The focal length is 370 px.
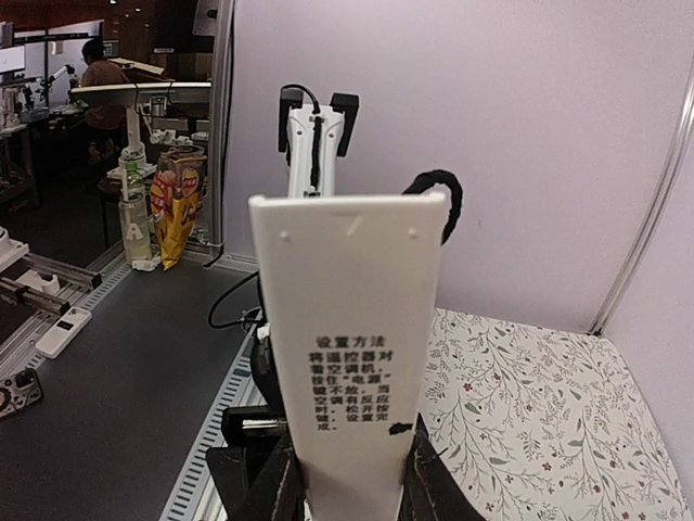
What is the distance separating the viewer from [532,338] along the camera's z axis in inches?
30.22

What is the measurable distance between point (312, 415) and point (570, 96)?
79.8 centimetres

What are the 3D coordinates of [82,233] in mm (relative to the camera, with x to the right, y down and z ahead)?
(-1920, -173, 2199)

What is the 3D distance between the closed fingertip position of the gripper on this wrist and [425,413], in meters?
0.523

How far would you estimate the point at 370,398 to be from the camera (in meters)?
0.069

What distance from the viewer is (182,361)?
22.37 inches

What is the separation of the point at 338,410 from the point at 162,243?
2.729 ft

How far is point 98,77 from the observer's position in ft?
7.555

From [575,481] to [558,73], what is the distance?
746 millimetres

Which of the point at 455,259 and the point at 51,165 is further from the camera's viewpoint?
the point at 51,165

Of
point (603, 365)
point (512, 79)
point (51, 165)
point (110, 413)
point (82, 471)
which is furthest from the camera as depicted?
point (51, 165)

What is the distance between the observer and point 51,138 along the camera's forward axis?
2633mm

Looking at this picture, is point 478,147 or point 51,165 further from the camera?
point 51,165

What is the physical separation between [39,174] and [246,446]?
383.1 centimetres

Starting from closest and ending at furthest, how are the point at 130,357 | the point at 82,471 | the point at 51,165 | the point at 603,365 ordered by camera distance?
the point at 82,471
the point at 130,357
the point at 603,365
the point at 51,165

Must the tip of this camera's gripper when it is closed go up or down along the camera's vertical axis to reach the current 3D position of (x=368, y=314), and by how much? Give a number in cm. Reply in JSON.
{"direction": "up", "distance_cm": 4.3}

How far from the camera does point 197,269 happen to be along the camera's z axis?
2.649 ft

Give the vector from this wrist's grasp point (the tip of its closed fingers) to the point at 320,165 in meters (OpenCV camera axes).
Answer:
(-0.030, -0.145, 0.270)

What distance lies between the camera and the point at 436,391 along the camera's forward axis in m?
0.603

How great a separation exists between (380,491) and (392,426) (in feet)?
0.099

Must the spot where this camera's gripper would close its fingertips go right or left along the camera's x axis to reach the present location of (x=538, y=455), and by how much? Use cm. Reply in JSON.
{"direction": "right", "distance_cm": 31.0}

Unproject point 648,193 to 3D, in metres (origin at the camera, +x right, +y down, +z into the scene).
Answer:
(0.718, -0.153, 0.675)

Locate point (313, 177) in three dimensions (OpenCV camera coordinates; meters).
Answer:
(-0.034, -0.079, 0.359)

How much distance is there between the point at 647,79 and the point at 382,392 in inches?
35.65

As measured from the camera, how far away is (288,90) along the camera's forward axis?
1.277 feet

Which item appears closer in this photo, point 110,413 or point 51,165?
point 110,413

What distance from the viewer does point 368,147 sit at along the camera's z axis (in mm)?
726
